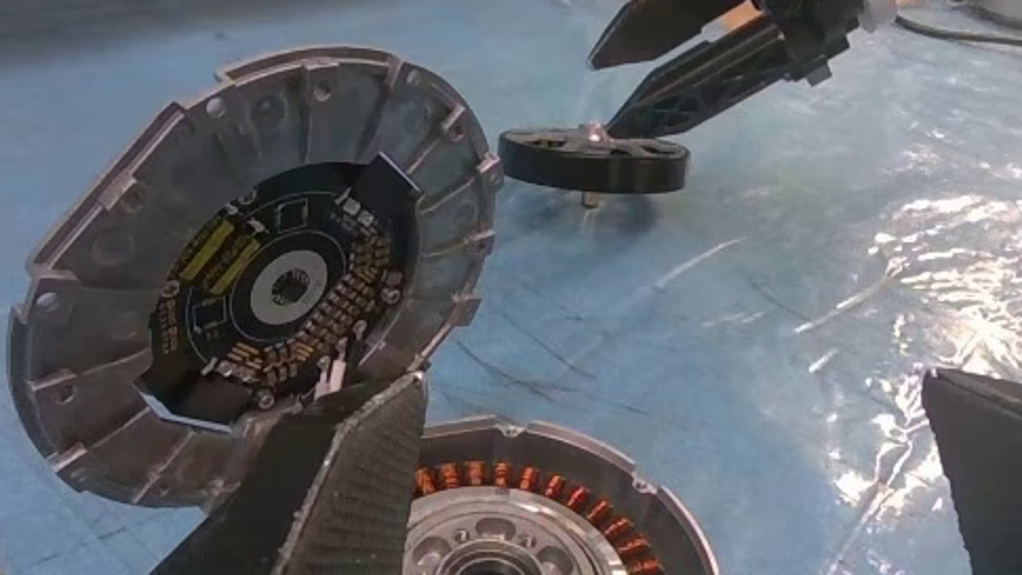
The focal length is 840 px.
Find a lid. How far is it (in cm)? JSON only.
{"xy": [281, 247], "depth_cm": 14.6}
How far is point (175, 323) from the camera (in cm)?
13.6
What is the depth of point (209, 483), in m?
0.158
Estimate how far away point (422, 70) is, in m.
0.138
